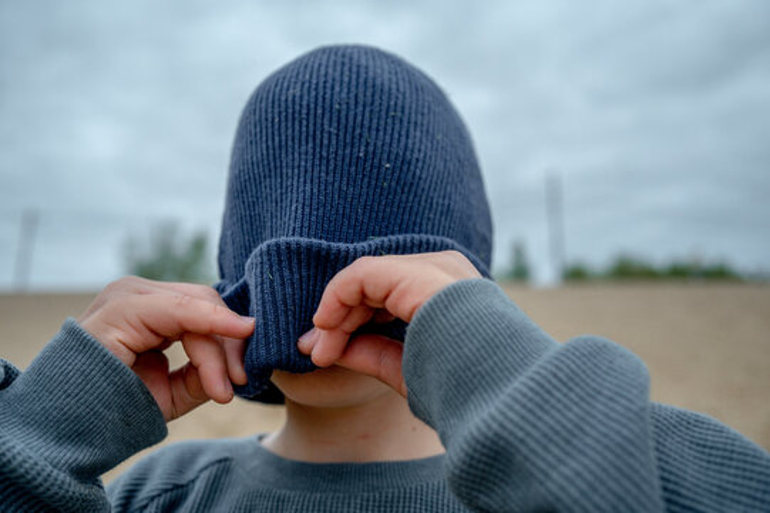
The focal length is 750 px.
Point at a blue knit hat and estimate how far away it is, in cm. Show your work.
Location: (340, 194)
Opposite edges: (235, 391), (420, 71)
Apparent span = √((420 − 235)² + (391 − 71)²) = 370 px
True span ≈ 26.0 cm
Depth = focal length × true span / apparent span = 750 × 26.0 / 370 = 52.7 cm
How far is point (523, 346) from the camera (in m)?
0.41
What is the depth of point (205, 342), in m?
0.50
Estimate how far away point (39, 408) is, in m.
0.46
